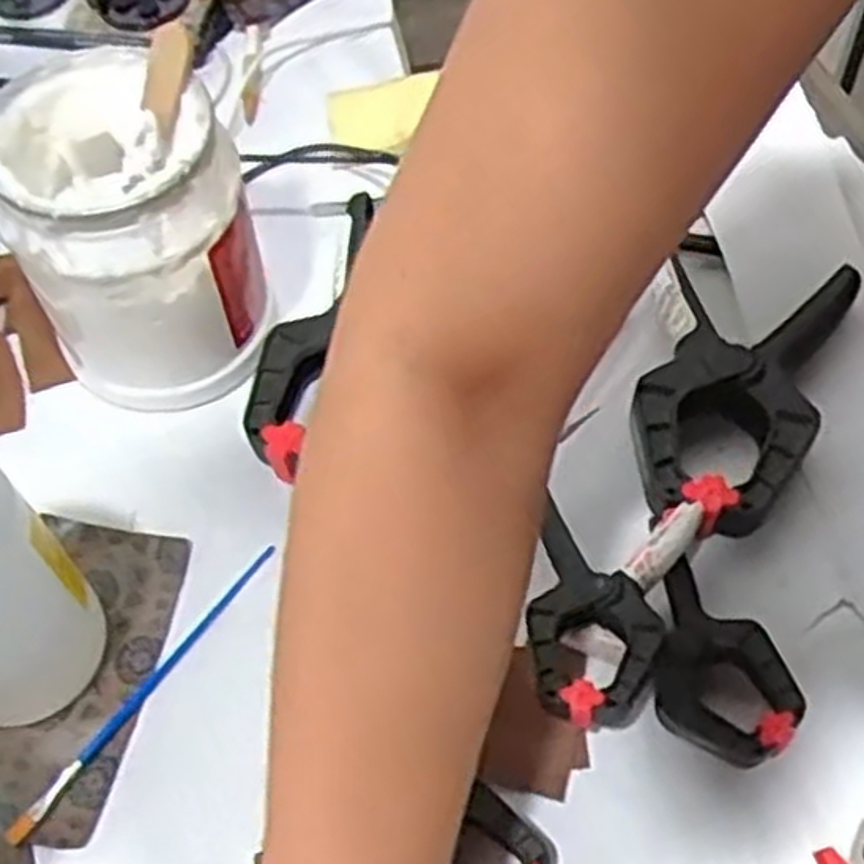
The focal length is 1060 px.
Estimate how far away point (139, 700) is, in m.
0.482
